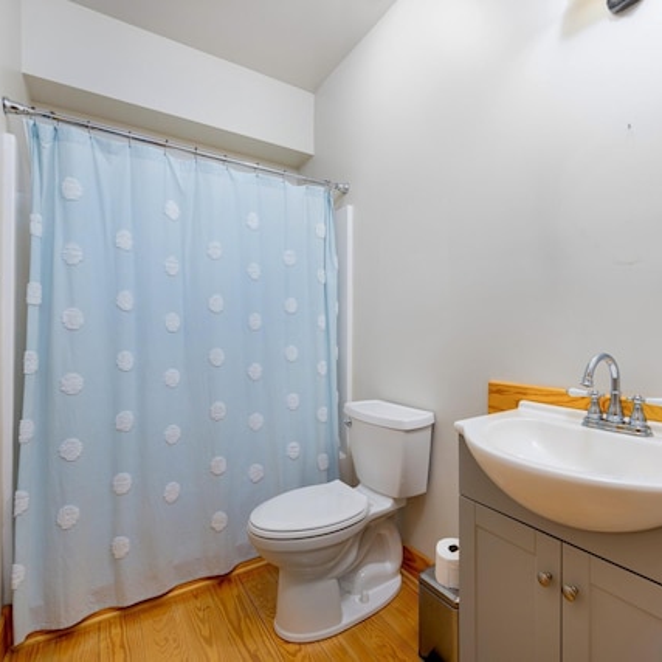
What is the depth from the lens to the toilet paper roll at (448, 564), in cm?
121.5
